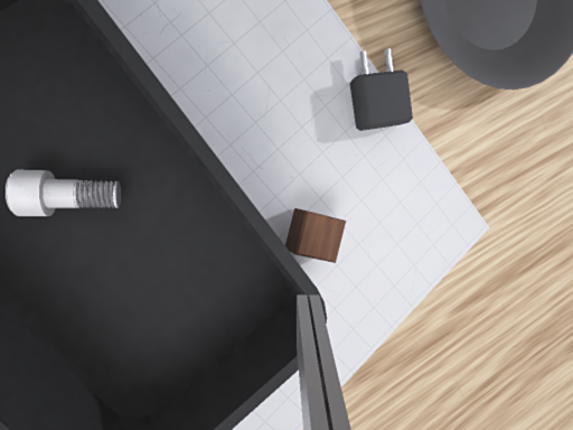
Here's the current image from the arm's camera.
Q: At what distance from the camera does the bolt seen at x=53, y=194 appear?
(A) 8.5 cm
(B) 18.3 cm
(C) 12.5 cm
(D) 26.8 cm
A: B
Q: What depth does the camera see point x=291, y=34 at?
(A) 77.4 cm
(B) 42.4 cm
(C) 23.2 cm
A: C
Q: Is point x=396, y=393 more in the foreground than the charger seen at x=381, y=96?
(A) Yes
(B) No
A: B
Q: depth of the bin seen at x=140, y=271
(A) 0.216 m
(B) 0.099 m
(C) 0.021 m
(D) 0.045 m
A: A
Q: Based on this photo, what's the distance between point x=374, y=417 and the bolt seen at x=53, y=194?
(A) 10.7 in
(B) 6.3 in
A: A
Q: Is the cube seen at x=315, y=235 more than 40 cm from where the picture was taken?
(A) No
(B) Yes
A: A
